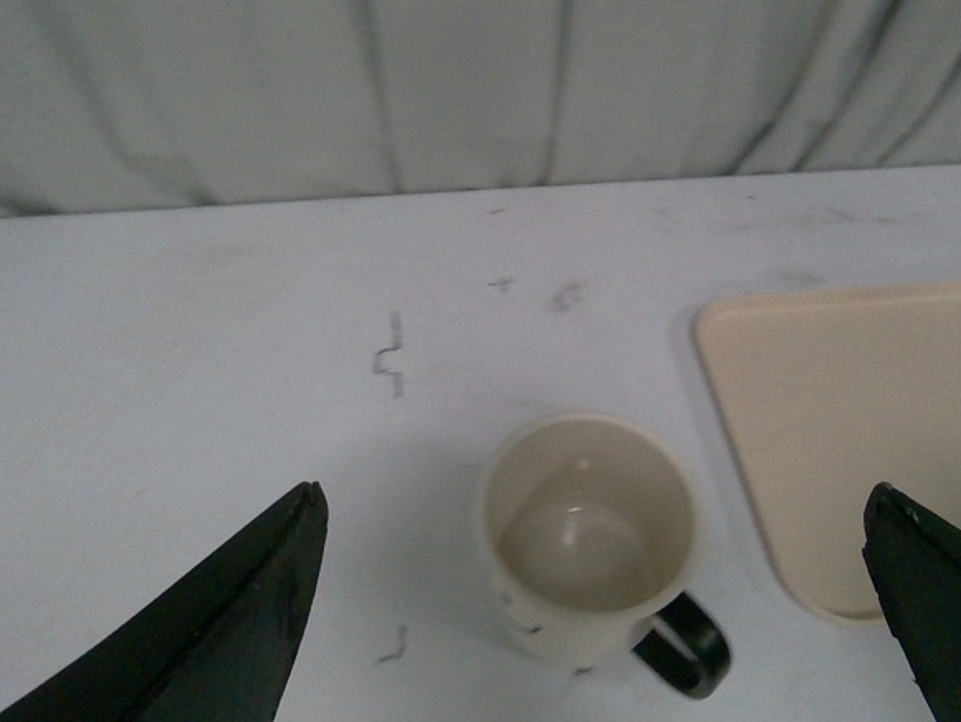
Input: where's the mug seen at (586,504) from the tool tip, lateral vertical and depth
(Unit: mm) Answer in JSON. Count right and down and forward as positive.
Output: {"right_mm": 26, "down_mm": 182, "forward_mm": 190}
